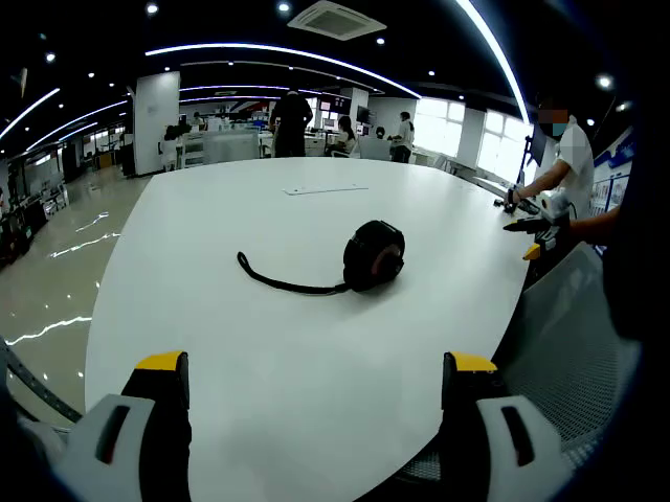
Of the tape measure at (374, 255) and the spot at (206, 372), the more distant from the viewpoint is the tape measure at (374, 255).
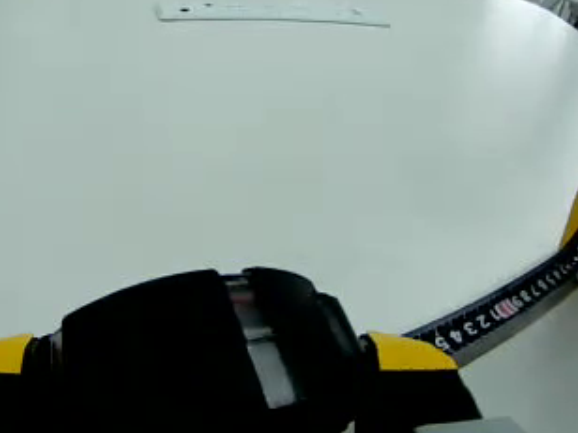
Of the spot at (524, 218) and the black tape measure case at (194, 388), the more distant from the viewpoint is the spot at (524, 218).
